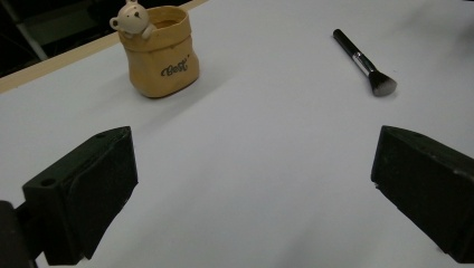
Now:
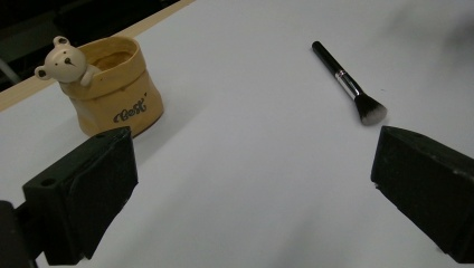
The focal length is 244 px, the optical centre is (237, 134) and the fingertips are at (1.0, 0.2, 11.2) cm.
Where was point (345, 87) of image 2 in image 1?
[360, 66]
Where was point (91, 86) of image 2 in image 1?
[149, 40]
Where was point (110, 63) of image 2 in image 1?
[162, 26]
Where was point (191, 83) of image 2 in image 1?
[223, 57]
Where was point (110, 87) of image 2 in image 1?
[163, 43]
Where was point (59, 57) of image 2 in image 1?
[131, 10]
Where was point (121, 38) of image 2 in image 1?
[172, 8]
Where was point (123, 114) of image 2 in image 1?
[169, 69]
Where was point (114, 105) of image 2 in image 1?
[163, 60]
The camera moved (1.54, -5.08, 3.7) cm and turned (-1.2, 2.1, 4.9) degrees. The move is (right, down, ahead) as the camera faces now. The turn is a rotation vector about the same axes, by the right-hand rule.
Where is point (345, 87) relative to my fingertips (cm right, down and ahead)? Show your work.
Match in image 1: (360, 66)
Lens distortion: small
With the camera's turn undone = (360, 66) rotated by (1.2, -2.1, -4.9) degrees = (343, 52)
Parallax in y = 52 − 87 = -35 px
Pixels from centre = 52 − 134 = -82 px
Depth = (focal length × move down − pixels from centre × move ahead) / parallax = (244 × (-5.08) − (-82) × 3.7) / (-35) = (-1239.52 − (-303.4)) / (-35) = -936.12 / (-35) = 26.7 cm
Right of the camera = (x − centre x) × depth / focal length = (345 − 237) × 26.7 / 244 = 11.8 cm
Down from the camera = (y − centre y) × depth / focal length = (87 − 134) × 26.7 / 244 = -5.1 cm
Offset = (right, down, depth) − fingertips = (11.8, -5.1, 26.7) − (1.0, 0.2, 11.2) = (10.8, -5.3, 15.5) cm
Between the fingers? no
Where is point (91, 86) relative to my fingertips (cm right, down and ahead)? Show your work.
Match in image 1: (149, 40)
Lens distortion: small
With the camera's turn undone = (149, 40) rotated by (1.2, -2.1, -4.9) degrees = (130, 41)
Parallax in y = 41 − 86 = -45 px
Pixels from centre = 41 − 134 = -93 px
Depth = (focal length × move down − pixels from centre × move ahead) / parallax = (244 × (-5.08) − (-93) × 3.7) / (-45) = (-1239.52 − (-344.1)) / (-45) = -895.42 / (-45) = 19.9 cm
Right of the camera ≈ -12.1 cm
Down from the camera ≈ -3.9 cm
Offset = (right, down, depth) − fingertips = (-12.1, -3.9, 19.9) − (1.0, 0.2, 11.2) = (-13.1, -4.1, 8.7) cm
Between the fingers? no
